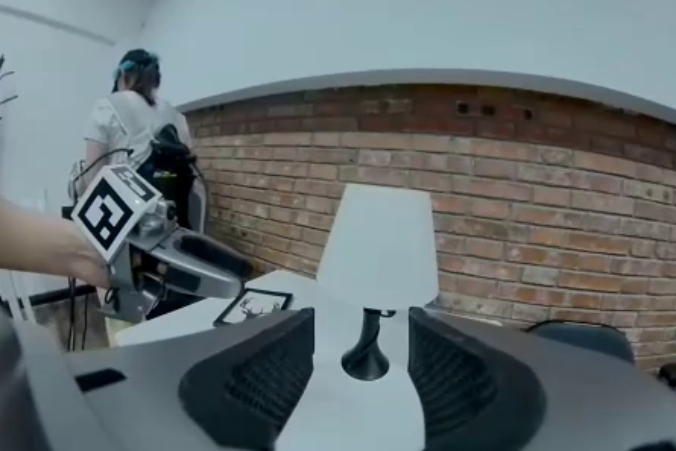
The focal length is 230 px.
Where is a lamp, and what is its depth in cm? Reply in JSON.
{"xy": [380, 251], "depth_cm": 32.5}
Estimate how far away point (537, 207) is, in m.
0.560
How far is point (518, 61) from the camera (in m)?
0.451
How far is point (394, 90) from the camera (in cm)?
69.9
